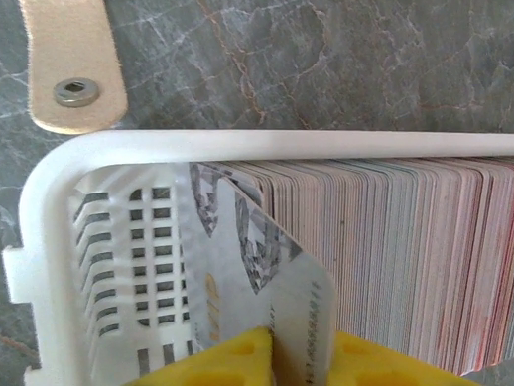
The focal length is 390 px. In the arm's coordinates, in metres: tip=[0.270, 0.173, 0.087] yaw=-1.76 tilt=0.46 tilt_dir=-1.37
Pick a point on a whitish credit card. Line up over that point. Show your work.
Whitish credit card: pixel (267, 275)
Where the gripper would land: (225, 243)
Error right in the picture ≈ -0.009 m (as if seen from straight overhead; perspective puts the point's pixel right of the landing spot)
Error up in the picture ≈ 0.021 m (as if seen from straight overhead; perspective puts the point's pixel below the landing spot)
Picture right, in the arm's axes = (cos(yaw), sin(yaw)) = (cos(-1.76), sin(-1.76)) = (-0.188, -0.982)
Picture up, in the arm's axes = (-sin(yaw), cos(yaw)) = (0.982, -0.188)
Move = error right × picture right + error up × picture up = -0.009 × (-0.188, -0.982) + 0.021 × (0.982, -0.188) = (0.022, 0.005) m
New position = tip + move = (0.270, 0.173) + (0.022, 0.005) = (0.292, 0.178) m
Length of the move = √(0.022² + 0.005²) = 0.023 m
Lined up before the move (within 0.02 m)? 0.023 ≥ 0.02, so no
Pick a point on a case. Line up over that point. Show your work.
Case: pixel (49, 265)
Where the gripper would land: (225, 243)
Error right in the picture ≈ -0.054 m
Error up in the picture ≈ 0.018 m (as if seen from straight overhead; perspective puts the point's pixel below the landing spot)
Picture right, in the arm's axes = (cos(yaw), sin(yaw)) = (cos(-1.76), sin(-1.76)) = (-0.188, -0.982)
Picture up, in the arm's axes = (-sin(yaw), cos(yaw)) = (0.982, -0.188)
Move = error right × picture right + error up × picture up = -0.054 × (-0.188, -0.982) + 0.018 × (0.982, -0.188) = (0.028, 0.050) m
New position = tip + move = (0.270, 0.173) + (0.028, 0.050) = (0.298, 0.223) m
Length of the move = √(0.028² + 0.050²) = 0.057 m
Lined up before the move (within 0.02 m)? 0.057 ≥ 0.02, so no
